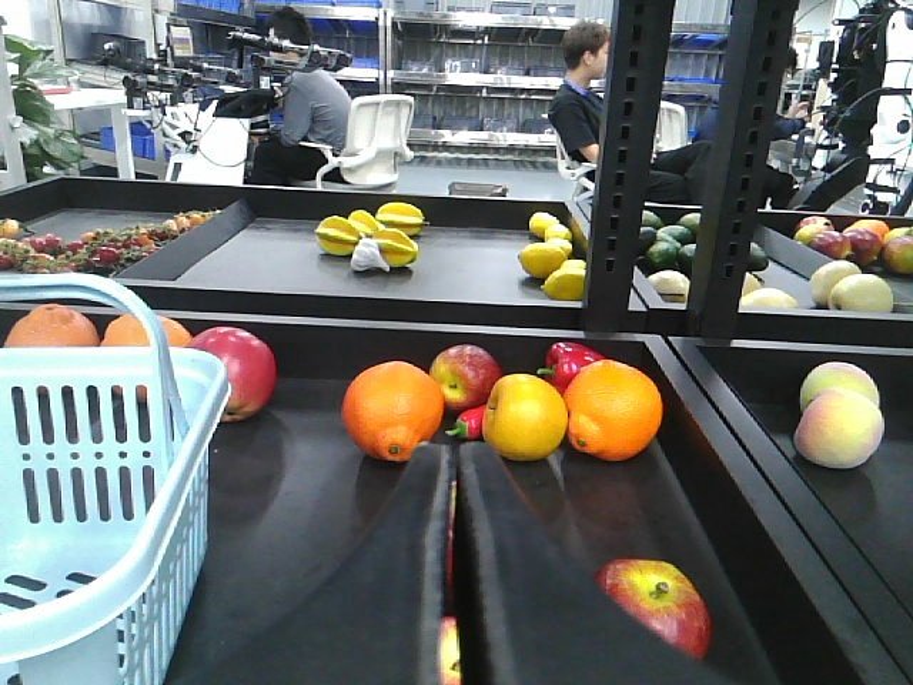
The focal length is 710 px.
In this photo, with respect to the handle, does the red apple appear left or right?
right
Direction in the image for moving the handle to the red apple? Answer up or down.
down
Is 600 mm of forward travel enough to carry the fingertips beyond the point where they line up with the handle? (yes/no)
yes
